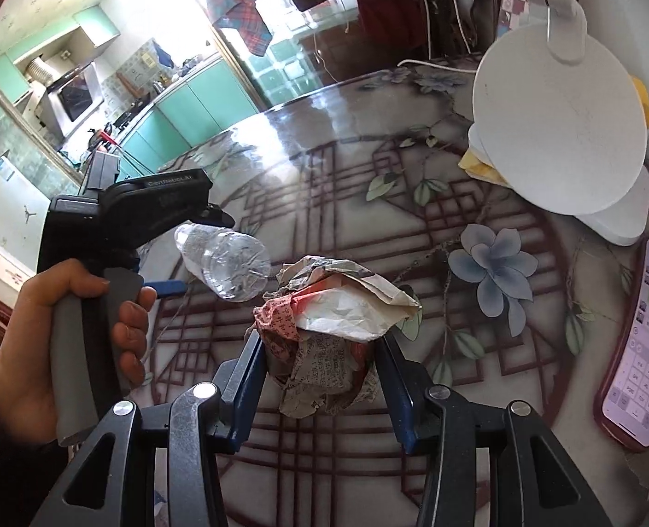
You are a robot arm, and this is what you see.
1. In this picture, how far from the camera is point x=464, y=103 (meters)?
Depth: 0.299 meters.
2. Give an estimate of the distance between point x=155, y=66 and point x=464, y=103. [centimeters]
Roughly 331.1 centimeters in a straight line.
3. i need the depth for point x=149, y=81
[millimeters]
2231 millimeters or so.
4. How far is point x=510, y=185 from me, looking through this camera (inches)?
Around 7.8 inches.
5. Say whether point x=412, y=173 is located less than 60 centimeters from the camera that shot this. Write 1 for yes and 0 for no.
1
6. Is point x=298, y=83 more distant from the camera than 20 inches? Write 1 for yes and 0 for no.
1
